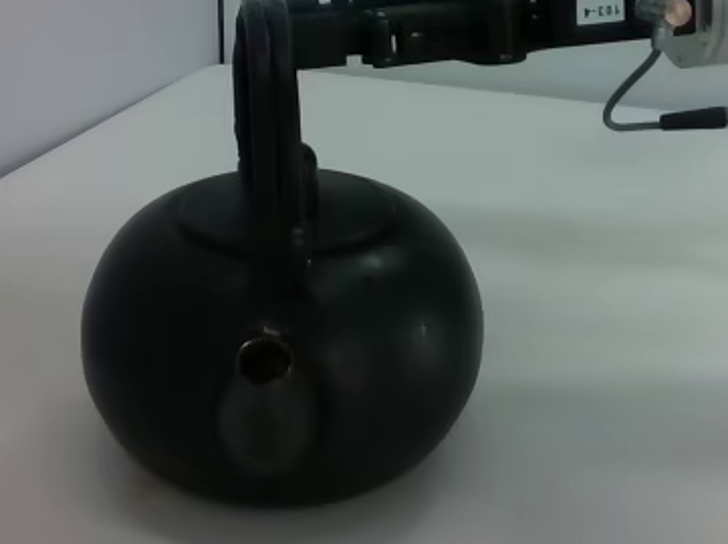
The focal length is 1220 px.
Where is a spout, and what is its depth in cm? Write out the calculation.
Pixel: (267, 405)
Endpoints: (266, 335), (266, 476)
Size in the image = 476 - 335 = 141 px
Actual size ≈ 4.1 cm
Depth = focal length × actual size / size in the image = 1220 × 4.1 / 141 = 35.5 cm
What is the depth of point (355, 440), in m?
0.35
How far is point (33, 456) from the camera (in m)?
0.42
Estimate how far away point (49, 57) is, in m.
0.70
